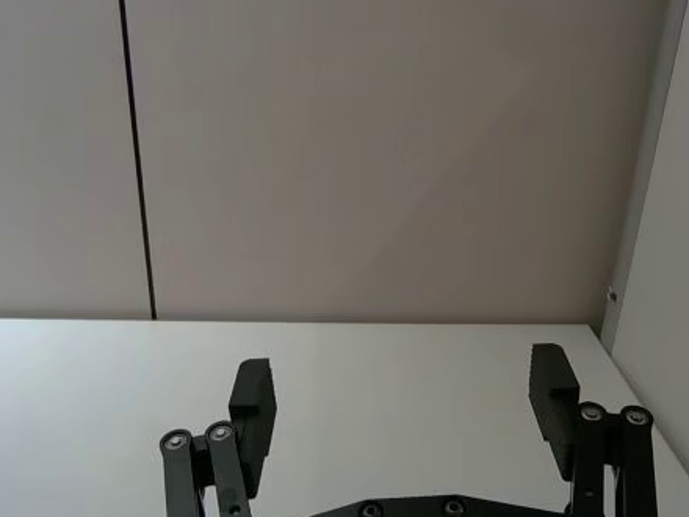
Operator: Need depth of pixel (85, 379) from the camera. (Unit: inches)
Robot: Somewhere near 20.3 inches.
Operator: What's the camera depth reading for pixel (652, 122), in inches?
Robot: It's about 19.2 inches away.
Operator: Checking: how far is pixel (110, 30) from pixel (494, 193), in inches?
Robot: Roughly 13.6 inches.
Operator: How far into the scene is pixel (594, 285), counting from the camera, in inches?
Robot: Maybe 22.8 inches.
Operator: Camera distance of pixel (395, 119), in inches?
Robot: Approximately 20.2 inches.
Operator: I want to know how far pixel (395, 119) is from pixel (652, 122). (Unit: inches)
Robot: 8.4 inches or so.
Operator: Quick one: depth of pixel (378, 300), in inches?
Robot: It's about 23.5 inches away.
